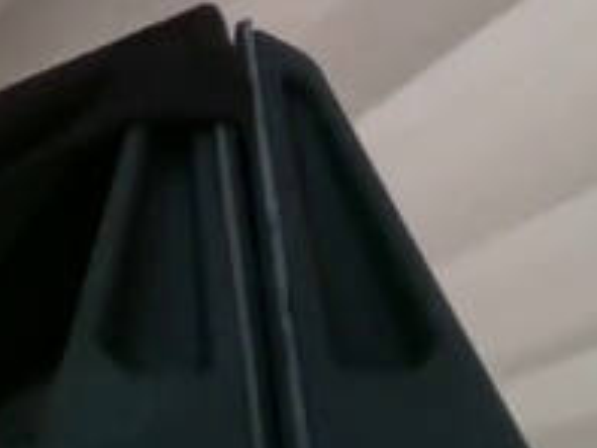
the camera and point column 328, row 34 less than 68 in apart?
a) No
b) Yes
b
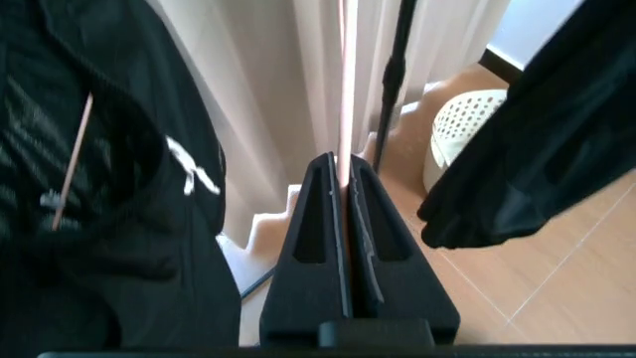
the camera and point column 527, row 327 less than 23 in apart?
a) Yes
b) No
b
